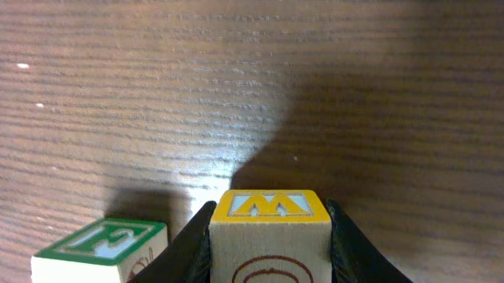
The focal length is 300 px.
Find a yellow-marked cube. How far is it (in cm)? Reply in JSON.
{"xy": [270, 227], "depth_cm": 7.4}
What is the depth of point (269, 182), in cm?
10.2
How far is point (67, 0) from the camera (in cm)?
11.3
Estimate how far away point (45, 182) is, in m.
0.122
